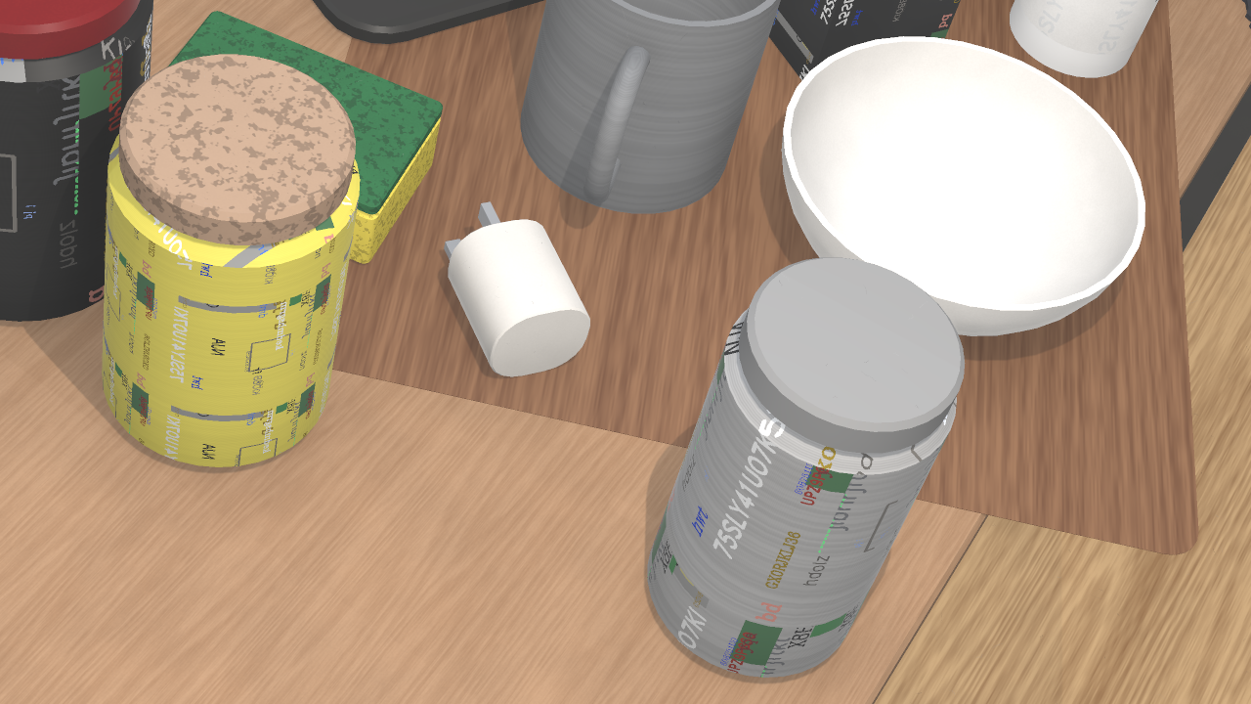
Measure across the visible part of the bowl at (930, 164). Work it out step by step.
Physical size: about 15.0 cm
Endpoints: (795, 89), (1122, 271)
Size in the image = sqrt((1122 - 795)^2 + (271 - 89)^2) = 374 px
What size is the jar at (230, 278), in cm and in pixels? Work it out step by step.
Physical size: about 14.8 cm
Endpoints: (225, 467), (237, 54)
Size in the image = sqrt((237 - 225)^2 + (467 - 54)^2) = 413 px
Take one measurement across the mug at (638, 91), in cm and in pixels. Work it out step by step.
Physical size: about 8.7 cm
Endpoints: (532, 68), (741, 115)
Size in the image = sqrt((741 - 532)^2 + (115 - 68)^2) = 214 px
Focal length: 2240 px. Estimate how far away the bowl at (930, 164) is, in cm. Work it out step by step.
Depth = focal length * physical size / size in the image = 2240 * 15.0 / 374 = 89.8 cm
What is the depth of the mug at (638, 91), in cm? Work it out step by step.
Depth = focal length * physical size / size in the image = 2240 * 8.7 / 214 = 91.1 cm
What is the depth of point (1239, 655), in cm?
187.2
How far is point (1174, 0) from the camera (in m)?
1.08
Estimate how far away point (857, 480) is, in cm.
69.5
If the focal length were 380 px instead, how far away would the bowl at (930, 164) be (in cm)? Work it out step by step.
Depth = focal length * physical size / size in the image = 380 * 15.0 / 374 = 15.2 cm
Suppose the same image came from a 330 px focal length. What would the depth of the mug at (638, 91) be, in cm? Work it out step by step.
Depth = focal length * physical size / size in the image = 330 * 8.7 / 214 = 13.4 cm
